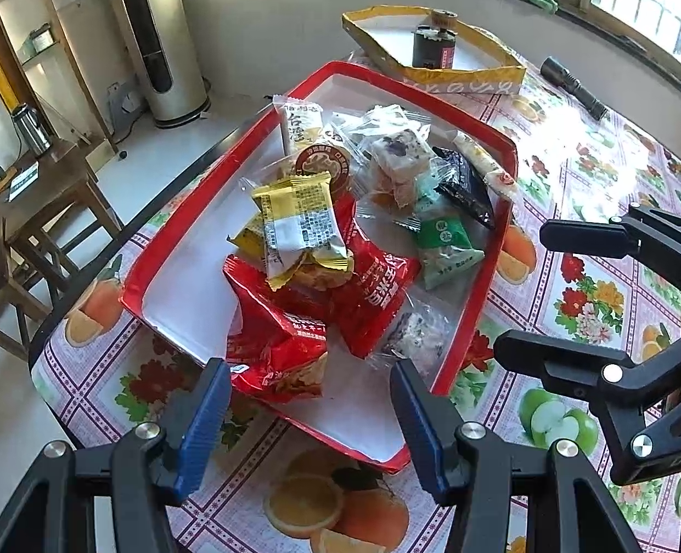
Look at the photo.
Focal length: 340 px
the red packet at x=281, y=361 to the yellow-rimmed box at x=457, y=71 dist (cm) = 36
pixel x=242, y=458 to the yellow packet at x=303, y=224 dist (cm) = 15
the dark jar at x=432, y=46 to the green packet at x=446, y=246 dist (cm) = 31
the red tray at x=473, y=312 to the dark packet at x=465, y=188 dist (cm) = 9
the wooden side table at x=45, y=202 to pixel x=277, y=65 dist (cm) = 134
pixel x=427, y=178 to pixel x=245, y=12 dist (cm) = 176
